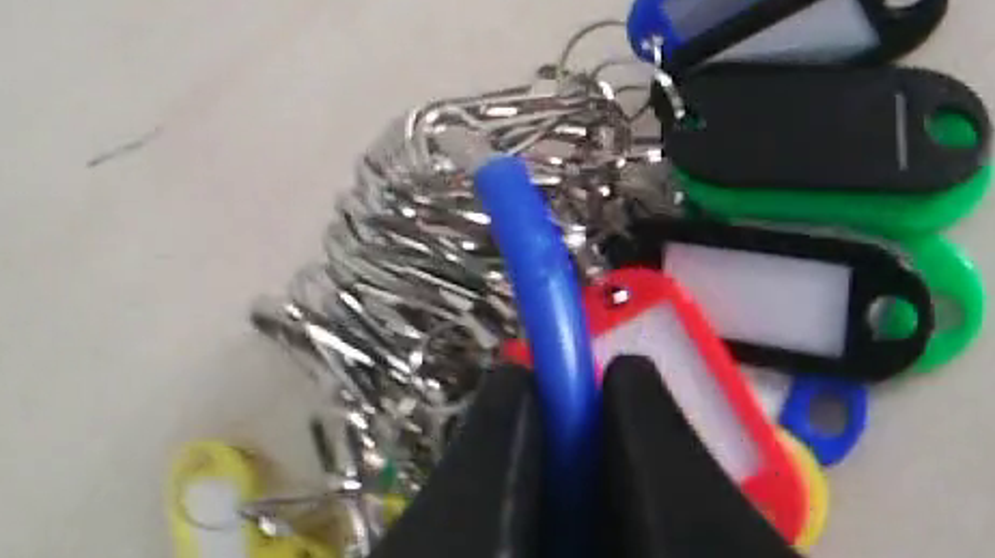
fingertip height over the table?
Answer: roughly 6.0cm
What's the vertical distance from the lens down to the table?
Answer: roughly 17.2cm
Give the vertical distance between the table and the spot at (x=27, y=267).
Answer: roughly 0.0cm
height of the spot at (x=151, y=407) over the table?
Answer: roughly 0.0cm
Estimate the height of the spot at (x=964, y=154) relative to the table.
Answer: roughly 2.2cm
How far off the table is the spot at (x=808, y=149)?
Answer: roughly 2.3cm
